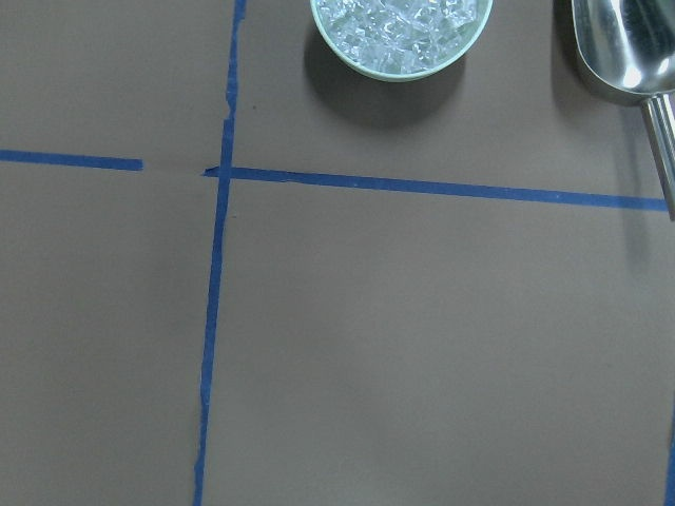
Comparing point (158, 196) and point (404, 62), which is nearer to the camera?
point (404, 62)

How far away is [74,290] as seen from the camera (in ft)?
1.391

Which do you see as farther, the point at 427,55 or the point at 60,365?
the point at 60,365

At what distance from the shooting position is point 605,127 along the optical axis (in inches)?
16.02

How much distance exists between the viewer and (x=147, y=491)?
424 millimetres

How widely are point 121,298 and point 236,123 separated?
0.594 feet

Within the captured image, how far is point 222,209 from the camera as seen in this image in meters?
0.419

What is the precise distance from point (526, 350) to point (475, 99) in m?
0.216

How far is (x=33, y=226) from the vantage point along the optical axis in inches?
16.71

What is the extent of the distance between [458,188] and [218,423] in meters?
0.288

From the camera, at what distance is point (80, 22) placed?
1.381 feet

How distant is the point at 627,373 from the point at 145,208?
0.434 meters

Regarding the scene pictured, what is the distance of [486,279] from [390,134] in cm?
14.8

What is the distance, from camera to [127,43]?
1.377 feet

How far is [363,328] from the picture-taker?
1.366 feet

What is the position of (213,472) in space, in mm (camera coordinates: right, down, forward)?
(-108, 192, 422)

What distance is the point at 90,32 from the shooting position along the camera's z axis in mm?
421

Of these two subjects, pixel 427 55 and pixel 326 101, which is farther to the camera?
pixel 326 101

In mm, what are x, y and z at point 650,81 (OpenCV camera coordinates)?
(243, -132, 379)

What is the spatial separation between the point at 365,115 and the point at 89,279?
278 millimetres

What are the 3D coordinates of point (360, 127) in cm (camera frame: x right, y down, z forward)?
(1.8, -10.6, 41.4)
